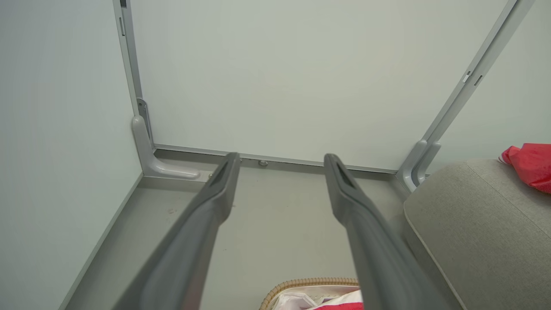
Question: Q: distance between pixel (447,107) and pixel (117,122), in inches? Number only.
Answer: 39.1

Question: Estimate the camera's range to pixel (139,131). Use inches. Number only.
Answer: 20.3

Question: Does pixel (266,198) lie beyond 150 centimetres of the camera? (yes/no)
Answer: No.

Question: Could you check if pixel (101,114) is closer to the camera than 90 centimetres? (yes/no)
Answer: Yes.

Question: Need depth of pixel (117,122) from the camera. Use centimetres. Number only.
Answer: 44.2

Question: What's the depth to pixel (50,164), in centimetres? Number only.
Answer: 28.4

